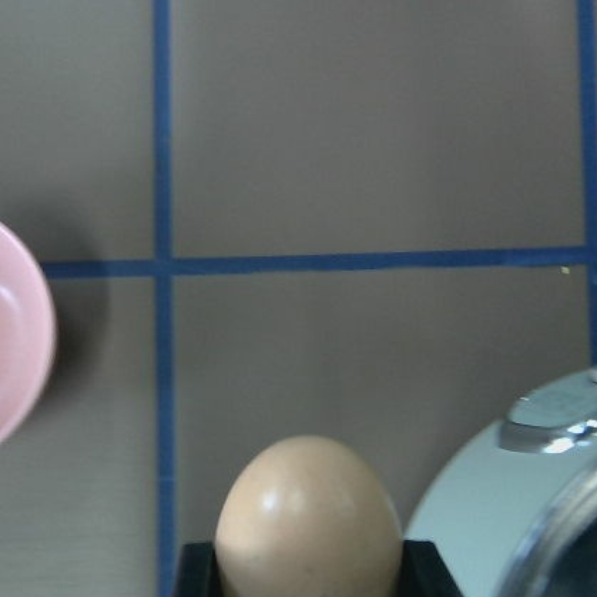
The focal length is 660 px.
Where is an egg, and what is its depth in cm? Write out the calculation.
Location: (309, 547)
Edge pixels: (217, 559), (401, 559)
Size in the image = 401 - 217 = 184 px
Actual size ~ 4.1 cm
Depth = focal length * actual size / size in the image = 660 * 4.1 / 184 = 14.7 cm
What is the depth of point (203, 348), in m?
0.367
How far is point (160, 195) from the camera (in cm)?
37.3
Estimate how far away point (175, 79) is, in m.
0.378
